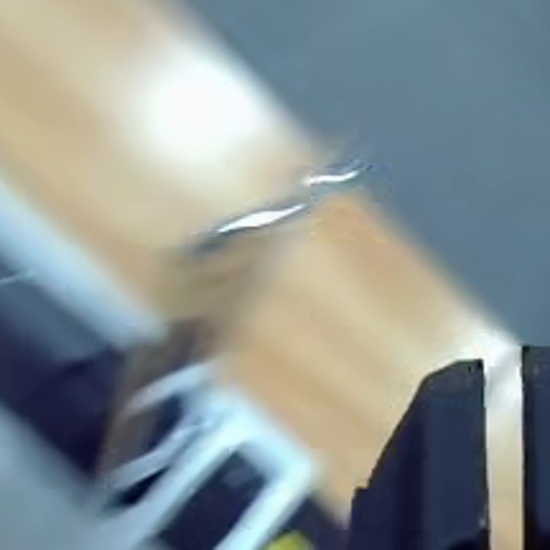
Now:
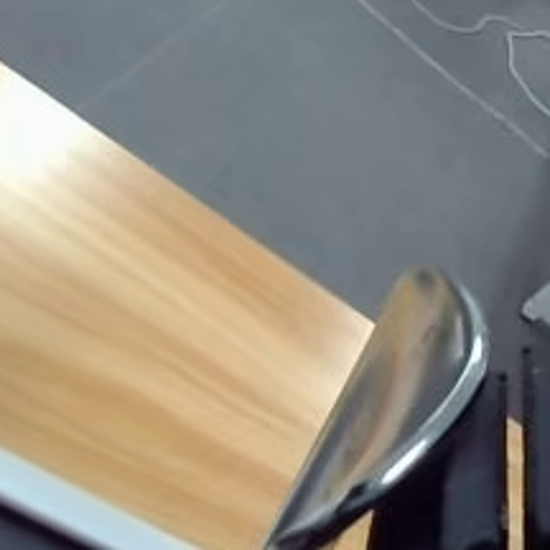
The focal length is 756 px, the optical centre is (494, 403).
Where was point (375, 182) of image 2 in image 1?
[497, 175]
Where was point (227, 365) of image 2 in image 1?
[292, 286]
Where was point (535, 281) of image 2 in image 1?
out of view
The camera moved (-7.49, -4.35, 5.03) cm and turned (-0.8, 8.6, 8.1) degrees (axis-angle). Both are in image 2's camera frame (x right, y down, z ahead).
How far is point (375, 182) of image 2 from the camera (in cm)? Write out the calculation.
Same point in image 1: (497, 175)
Lens distortion: small
Without the rotation = (497, 175) rotated by (0.8, -8.6, -8.1) degrees = (349, 170)
Parallax in x = 349 - 375 = -26 px
Pixels from centre = 349 - 494 = -145 px
Depth = (focal length · move right - pixels from centre · move ahead) / parallax = (756 · (-7.49) - (-145) · 5.03) / (-26) = (-5662.44 - (-729.35)) / (-26) = -4933.09 / (-26) = 189.7 cm
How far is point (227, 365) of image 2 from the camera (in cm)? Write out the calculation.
Same point in image 1: (292, 286)
Lens distortion: small
Without the rotation = (292, 286) rotated by (0.8, -8.6, -8.1) degrees = (148, 308)
Parallax in x = 148 - 227 = -79 px
Pixels from centre = 148 - 494 = -346 px
Depth = (focal length · move right - pixels from centre · move ahead) / parallax = (756 · (-7.49) - (-346) · 5.03) / (-79) = (-5662.44 - (-1740.38)) / (-79) = -3922.06 / (-79) = 49.6 cm
